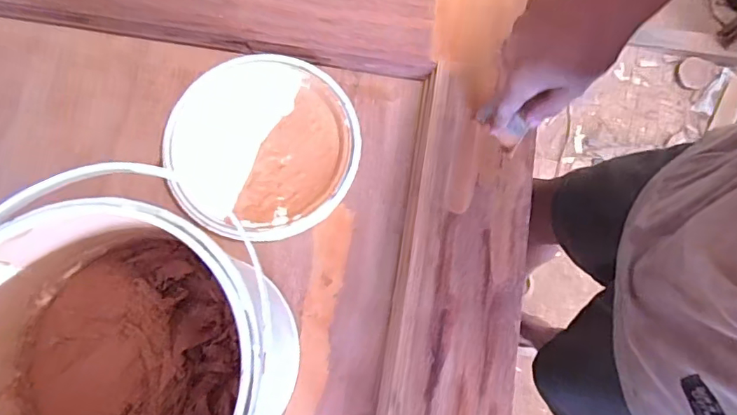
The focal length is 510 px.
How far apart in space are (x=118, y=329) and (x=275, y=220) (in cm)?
15.6

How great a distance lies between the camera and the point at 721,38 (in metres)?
1.471

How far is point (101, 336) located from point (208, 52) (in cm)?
29.0

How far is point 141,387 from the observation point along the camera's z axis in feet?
1.131

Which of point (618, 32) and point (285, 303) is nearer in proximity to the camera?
point (618, 32)

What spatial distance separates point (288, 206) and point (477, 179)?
175mm

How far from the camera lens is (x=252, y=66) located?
19.29 inches

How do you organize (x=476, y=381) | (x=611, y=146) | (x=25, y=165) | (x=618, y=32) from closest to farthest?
(x=618, y=32) < (x=476, y=381) < (x=25, y=165) < (x=611, y=146)

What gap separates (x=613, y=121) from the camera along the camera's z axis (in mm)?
1443

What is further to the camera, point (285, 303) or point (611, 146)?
point (611, 146)

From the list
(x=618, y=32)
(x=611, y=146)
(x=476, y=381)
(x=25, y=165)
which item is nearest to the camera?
(x=618, y=32)

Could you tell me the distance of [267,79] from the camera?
491 millimetres

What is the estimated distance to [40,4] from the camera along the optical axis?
51.1cm

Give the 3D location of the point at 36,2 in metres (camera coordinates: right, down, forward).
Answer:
(-0.332, -0.205, 0.510)

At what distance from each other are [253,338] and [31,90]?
1.306 ft

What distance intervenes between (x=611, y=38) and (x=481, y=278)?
0.698 ft

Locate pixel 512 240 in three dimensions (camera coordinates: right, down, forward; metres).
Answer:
(0.128, 0.029, 0.455)

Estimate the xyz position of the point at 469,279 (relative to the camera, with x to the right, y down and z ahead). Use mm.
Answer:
(88, 63, 446)

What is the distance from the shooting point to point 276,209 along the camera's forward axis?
0.466m

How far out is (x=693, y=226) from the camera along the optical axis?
460 millimetres

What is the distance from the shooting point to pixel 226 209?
46.0cm

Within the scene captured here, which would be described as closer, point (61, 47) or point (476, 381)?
point (476, 381)

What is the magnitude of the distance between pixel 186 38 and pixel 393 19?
20.8 centimetres
